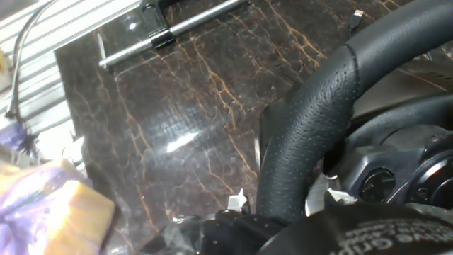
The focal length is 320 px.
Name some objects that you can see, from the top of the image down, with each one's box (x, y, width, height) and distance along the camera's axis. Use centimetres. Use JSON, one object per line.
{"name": "black steering wheel", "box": [256, 0, 197, 222], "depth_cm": 17.8}
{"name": "black USB cable", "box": [348, 9, 16, 30], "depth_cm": 49.6}
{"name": "yellow purple package", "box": [0, 160, 114, 95], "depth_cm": 35.5}

